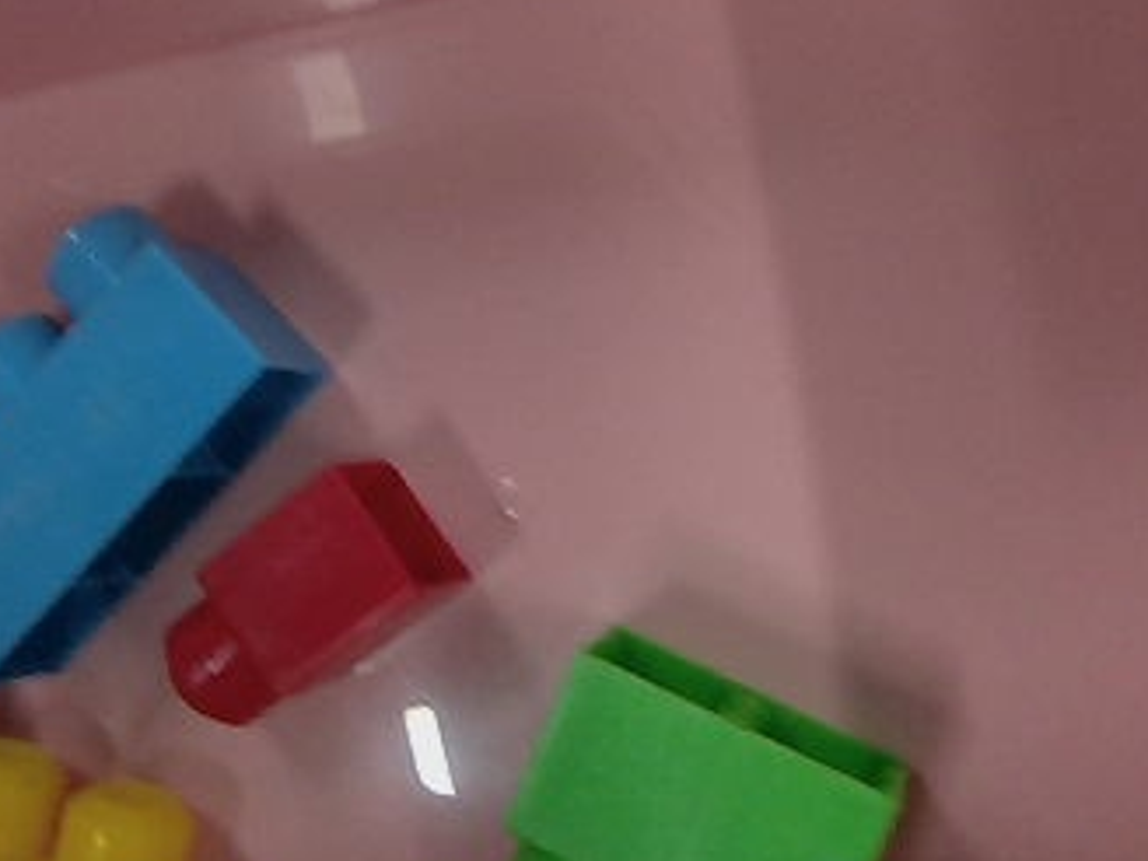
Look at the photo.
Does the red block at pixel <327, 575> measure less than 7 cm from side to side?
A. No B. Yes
B
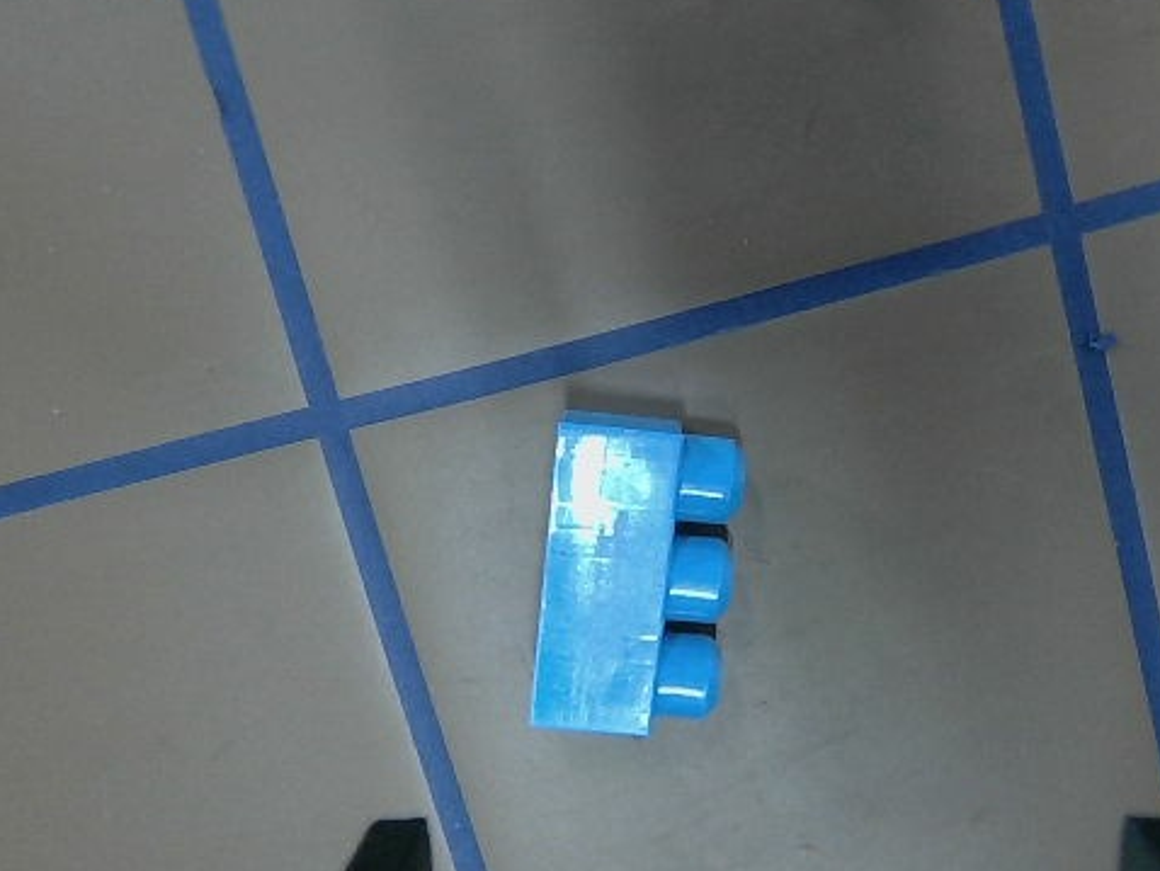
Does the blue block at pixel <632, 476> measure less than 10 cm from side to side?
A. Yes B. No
A
